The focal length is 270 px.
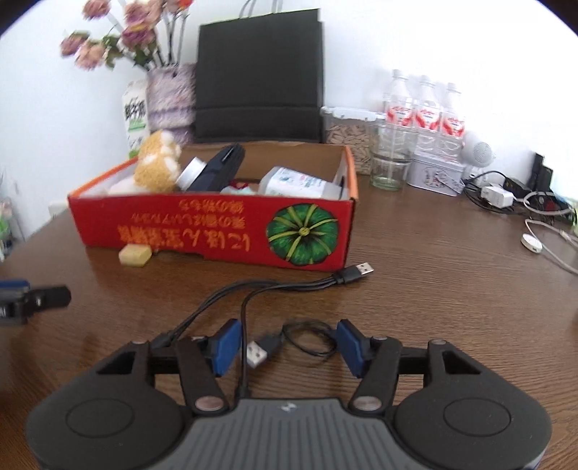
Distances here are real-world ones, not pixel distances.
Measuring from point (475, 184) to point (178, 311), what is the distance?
615 mm

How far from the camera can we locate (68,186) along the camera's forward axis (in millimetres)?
784

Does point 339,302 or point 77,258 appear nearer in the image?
point 339,302

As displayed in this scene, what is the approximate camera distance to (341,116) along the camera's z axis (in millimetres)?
422

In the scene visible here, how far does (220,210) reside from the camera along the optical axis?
215 mm

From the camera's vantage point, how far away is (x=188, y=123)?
1.625 ft

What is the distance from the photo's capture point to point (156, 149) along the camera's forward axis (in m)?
0.286

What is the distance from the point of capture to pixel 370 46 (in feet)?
1.370

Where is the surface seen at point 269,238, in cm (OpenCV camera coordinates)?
(-1.7, -1.9, 22.5)

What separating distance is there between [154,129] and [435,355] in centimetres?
63.4

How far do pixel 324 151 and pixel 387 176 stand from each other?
11.7 cm

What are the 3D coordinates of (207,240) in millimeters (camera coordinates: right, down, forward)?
(-76, -19, 237)

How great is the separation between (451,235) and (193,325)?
1.038 feet

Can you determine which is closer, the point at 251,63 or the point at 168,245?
the point at 168,245

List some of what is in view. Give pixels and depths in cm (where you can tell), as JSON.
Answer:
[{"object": "black multi-plug USB cable", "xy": [289, 285]}, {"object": "small beige block", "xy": [134, 255], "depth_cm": 24.1}, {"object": "yellow-and-white plush toy", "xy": [156, 166], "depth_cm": 27.1}, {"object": "red cardboard box", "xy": [216, 231], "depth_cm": 23.0}, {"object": "glass", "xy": [388, 169]}, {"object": "dark case", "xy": [220, 167], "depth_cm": 27.6}]

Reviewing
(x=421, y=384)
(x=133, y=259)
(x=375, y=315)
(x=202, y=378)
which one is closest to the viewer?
(x=202, y=378)

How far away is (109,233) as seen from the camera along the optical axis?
0.254m

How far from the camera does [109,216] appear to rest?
0.240 meters
